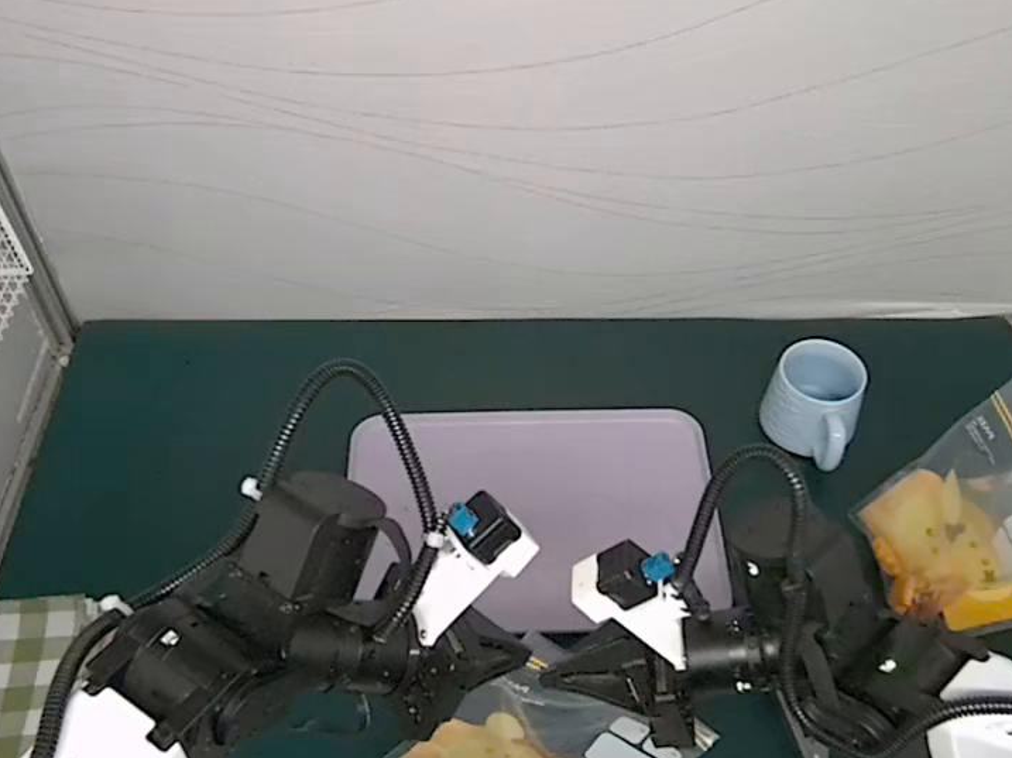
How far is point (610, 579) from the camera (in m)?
0.624
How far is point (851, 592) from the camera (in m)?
0.619
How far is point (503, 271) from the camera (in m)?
1.205
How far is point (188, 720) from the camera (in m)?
0.489
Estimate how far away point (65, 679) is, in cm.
50.0
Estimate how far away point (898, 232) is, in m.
1.145
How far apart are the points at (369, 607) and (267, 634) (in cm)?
8.3
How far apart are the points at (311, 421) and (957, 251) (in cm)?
89.5
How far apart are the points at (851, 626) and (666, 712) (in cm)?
12.7
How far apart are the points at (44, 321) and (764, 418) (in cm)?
85.0
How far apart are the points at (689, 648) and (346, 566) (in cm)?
23.9
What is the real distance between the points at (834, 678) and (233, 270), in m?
0.862
